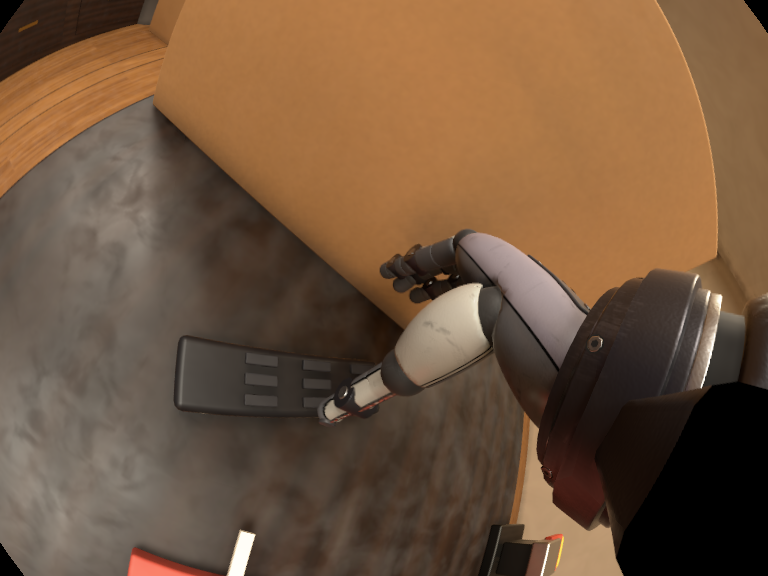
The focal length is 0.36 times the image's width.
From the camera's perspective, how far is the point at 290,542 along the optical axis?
14.1 cm

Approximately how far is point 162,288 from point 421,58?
22.2 cm

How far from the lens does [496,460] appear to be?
1.180ft

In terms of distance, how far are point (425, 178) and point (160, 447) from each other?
0.827 feet

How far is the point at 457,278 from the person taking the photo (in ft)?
0.534

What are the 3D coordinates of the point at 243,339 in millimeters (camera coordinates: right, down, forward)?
(-105, 38, 187)

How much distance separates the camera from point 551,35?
83 millimetres

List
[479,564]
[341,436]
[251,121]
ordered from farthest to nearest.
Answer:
[479,564] → [341,436] → [251,121]

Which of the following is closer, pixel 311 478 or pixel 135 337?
pixel 135 337

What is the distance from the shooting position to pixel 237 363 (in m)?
0.162

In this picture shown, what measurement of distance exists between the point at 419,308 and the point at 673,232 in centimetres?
24.6

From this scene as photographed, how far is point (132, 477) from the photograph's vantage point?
9.2 centimetres

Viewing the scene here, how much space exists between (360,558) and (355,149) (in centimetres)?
34.2

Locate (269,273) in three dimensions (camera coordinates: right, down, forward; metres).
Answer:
(-0.097, -0.012, 0.221)

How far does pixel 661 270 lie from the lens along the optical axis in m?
0.039

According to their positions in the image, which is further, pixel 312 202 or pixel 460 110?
pixel 312 202

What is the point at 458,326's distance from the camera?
0.254 ft

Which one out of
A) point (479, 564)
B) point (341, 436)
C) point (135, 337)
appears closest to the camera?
point (135, 337)

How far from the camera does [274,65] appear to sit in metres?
0.134

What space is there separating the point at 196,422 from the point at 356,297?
18.8 centimetres

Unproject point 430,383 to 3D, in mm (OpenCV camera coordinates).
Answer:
(16, 32, 88)

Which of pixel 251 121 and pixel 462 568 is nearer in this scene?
pixel 251 121

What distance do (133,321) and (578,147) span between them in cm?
30.4
